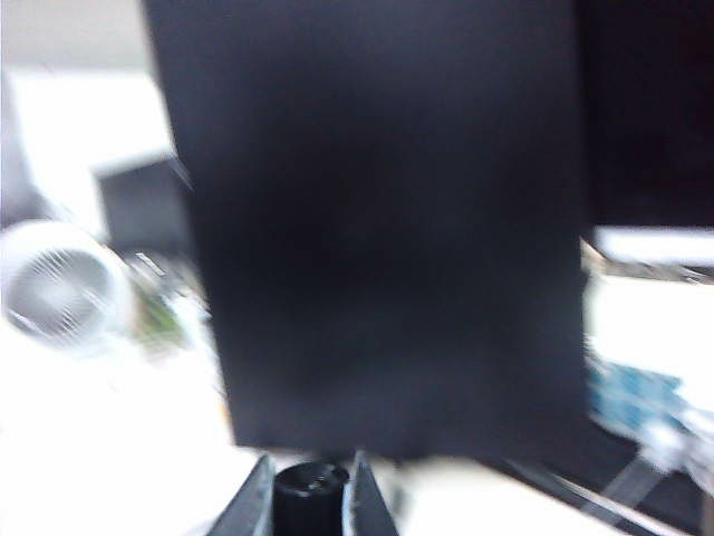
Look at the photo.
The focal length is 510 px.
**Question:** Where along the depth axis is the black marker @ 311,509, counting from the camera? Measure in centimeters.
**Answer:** It's about 8.0 cm away.

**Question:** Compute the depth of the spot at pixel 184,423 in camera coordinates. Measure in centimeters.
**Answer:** Looks like 72.9 cm.

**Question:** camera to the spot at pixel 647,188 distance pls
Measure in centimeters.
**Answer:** 35.8 cm from the camera.

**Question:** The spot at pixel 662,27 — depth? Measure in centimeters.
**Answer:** Roughly 32.9 cm from the viewpoint.

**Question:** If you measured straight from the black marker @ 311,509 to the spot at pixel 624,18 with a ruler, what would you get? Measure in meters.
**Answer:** 0.382 m or so.

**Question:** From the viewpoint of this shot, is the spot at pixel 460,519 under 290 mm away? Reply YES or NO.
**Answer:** NO

